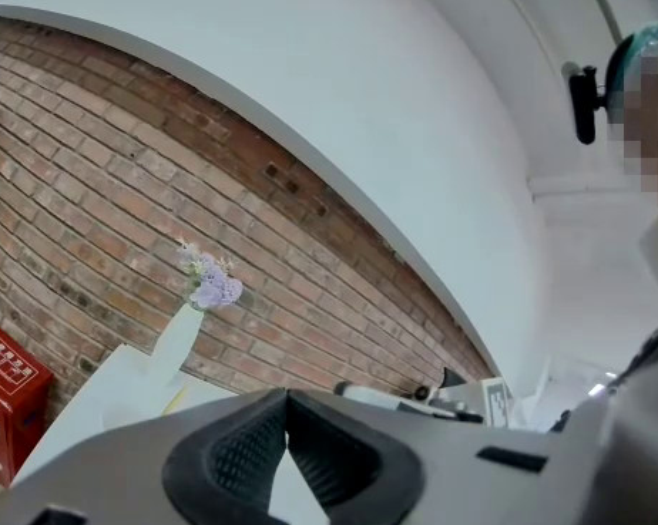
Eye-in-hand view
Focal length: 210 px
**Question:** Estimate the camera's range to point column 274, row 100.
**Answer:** about 448 mm

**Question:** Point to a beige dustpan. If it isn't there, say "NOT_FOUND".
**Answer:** NOT_FOUND

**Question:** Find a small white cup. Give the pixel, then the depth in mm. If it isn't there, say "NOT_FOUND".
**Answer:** NOT_FOUND

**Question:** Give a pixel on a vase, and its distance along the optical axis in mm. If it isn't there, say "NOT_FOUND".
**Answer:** column 175, row 329, 364 mm

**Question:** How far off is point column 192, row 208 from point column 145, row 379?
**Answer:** about 442 mm

